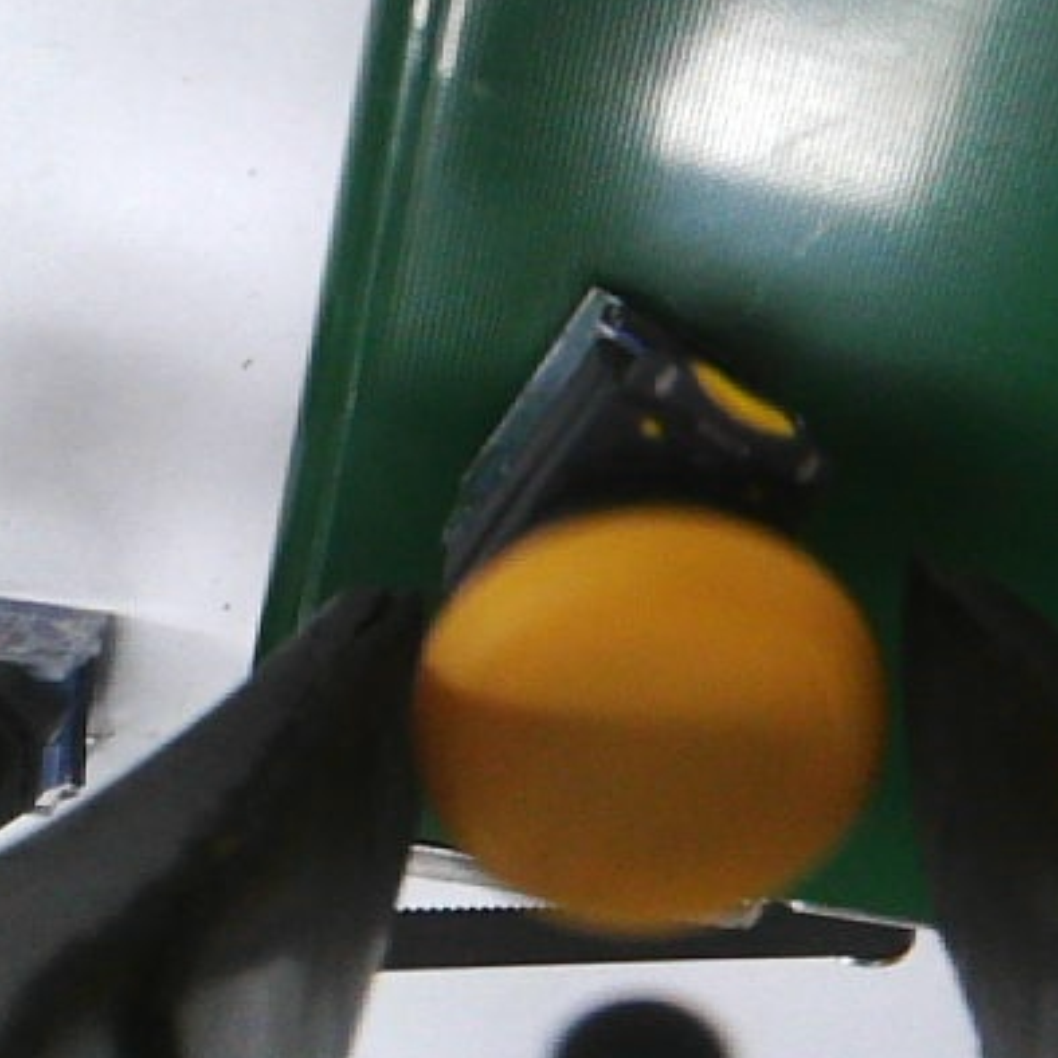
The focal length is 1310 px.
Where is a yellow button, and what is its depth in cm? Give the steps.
Pixel: (651, 686)
Edge pixels: (417, 719), (882, 719)
Size in pixels = 882 - 417 = 465 px
Physical size: about 4.1 cm
Distance = focal length * physical size / size in pixels = 1310 * 4.1 / 465 = 11.6 cm
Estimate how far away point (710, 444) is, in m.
0.13
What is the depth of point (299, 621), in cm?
18.4
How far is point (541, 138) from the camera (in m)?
0.17
